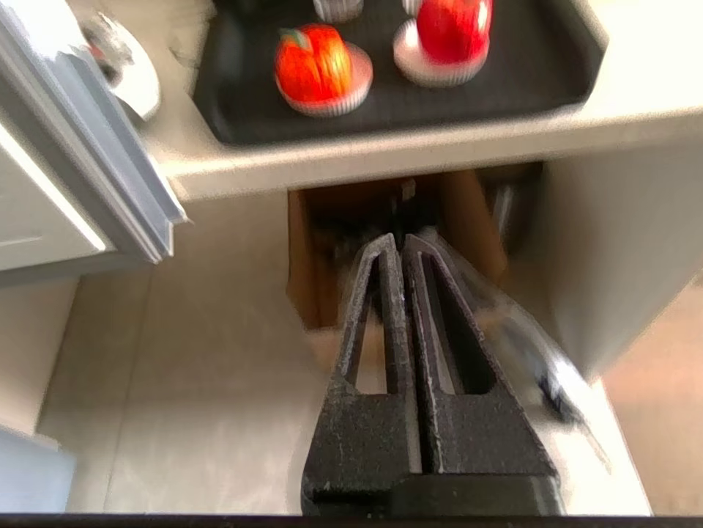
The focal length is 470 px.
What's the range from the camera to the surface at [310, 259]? 119.5 centimetres from the camera.
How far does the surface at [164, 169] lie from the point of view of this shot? 50.4 centimetres or so.
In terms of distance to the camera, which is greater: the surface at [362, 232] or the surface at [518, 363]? It would be the surface at [362, 232].
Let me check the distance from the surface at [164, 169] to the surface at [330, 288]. The distance is about 84.1 centimetres.
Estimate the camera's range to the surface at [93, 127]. It's roughly 38.5 centimetres from the lens.
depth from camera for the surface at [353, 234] Roughly 135.8 centimetres from the viewpoint.
